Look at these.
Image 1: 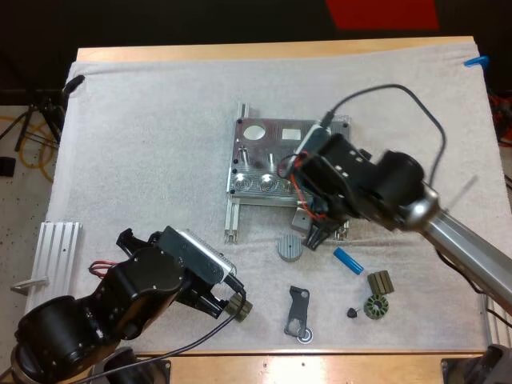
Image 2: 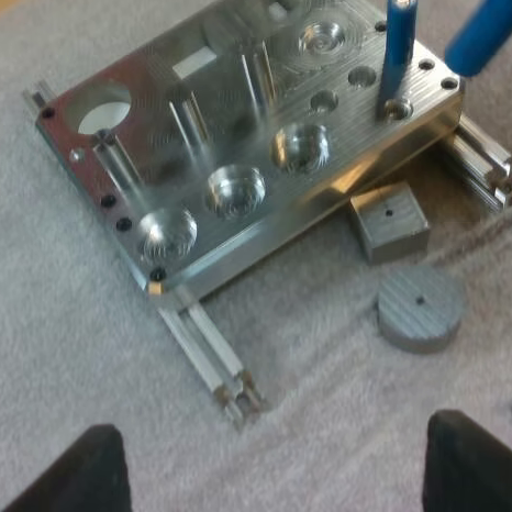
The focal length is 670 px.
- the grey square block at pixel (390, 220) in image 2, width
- 4.3 cm
